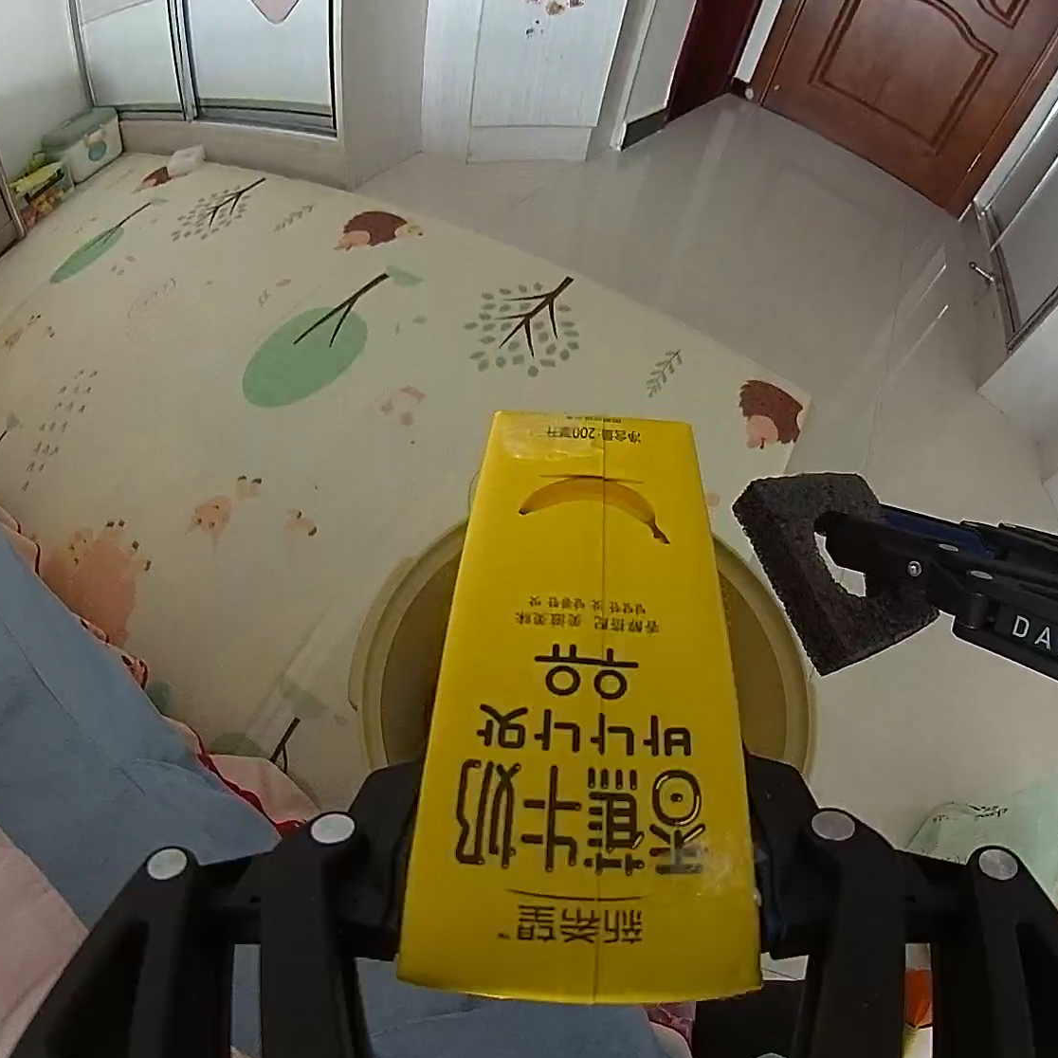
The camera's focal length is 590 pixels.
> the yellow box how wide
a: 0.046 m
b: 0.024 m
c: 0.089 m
a: 0.046 m
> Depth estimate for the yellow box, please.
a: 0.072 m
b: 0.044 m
a: 0.072 m
